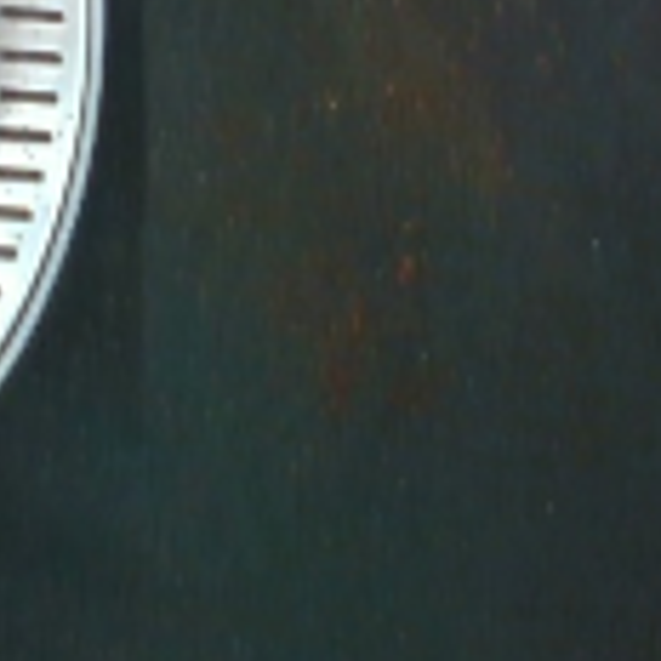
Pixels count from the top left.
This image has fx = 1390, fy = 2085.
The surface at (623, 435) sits 13 inches from the camera.
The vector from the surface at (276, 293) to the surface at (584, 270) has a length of 3 inches.
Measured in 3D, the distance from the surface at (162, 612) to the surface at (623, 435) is 4 inches.
